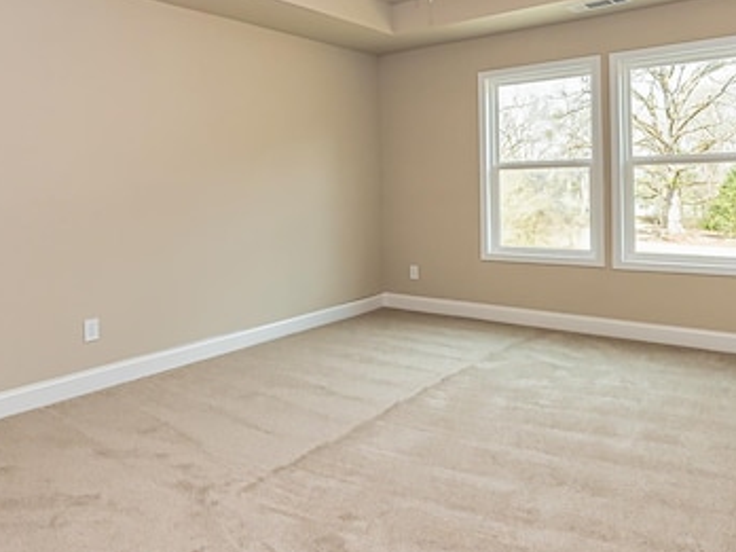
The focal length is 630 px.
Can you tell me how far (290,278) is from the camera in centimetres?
528

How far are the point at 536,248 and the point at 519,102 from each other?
125 centimetres

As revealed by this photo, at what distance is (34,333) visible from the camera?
148 inches

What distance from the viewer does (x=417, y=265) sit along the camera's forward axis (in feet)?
19.6

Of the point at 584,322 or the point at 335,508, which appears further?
the point at 584,322

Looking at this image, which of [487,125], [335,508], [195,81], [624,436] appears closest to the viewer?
[335,508]

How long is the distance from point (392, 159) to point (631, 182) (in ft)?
7.43

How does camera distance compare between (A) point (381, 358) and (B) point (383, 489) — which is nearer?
(B) point (383, 489)

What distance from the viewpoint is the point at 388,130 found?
598 cm

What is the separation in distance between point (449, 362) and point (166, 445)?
1916mm

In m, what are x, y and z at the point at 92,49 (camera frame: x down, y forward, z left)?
(-1.38, 3.85, 1.66)

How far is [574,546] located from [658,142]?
333 cm

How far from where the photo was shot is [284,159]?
16.8ft

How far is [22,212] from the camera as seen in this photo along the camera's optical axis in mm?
3654

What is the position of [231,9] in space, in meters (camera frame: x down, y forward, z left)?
(-1.86, 4.34, 0.94)

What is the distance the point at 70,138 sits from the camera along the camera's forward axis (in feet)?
12.5

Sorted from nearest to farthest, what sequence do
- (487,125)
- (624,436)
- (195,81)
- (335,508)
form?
(335,508)
(624,436)
(195,81)
(487,125)

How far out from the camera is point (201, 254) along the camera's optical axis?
15.1 feet

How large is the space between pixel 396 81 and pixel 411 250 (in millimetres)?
1608

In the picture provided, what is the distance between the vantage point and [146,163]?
4.20 metres

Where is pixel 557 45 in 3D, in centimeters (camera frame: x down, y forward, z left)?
(-184, 482, -151)

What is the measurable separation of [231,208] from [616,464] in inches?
126

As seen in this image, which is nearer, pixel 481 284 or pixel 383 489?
pixel 383 489
